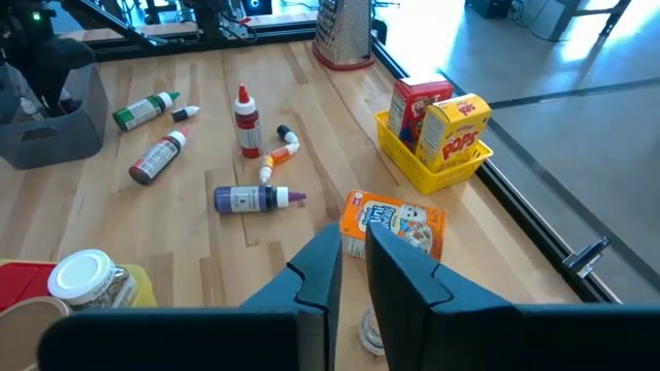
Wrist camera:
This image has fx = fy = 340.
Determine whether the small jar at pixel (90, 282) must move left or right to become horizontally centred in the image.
Right.
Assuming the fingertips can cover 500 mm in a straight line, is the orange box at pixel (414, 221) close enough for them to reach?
Yes.
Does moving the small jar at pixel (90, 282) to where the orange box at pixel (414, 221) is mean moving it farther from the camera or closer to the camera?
Farther.
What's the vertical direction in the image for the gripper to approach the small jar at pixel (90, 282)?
Down.
